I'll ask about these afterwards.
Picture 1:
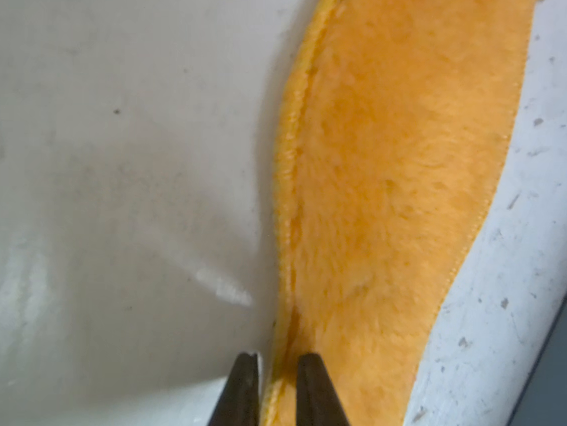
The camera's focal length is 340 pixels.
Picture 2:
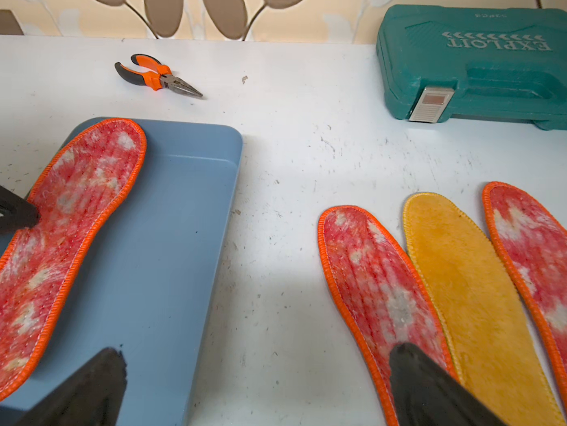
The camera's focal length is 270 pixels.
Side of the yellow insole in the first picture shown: right.
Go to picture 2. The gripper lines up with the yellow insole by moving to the right.
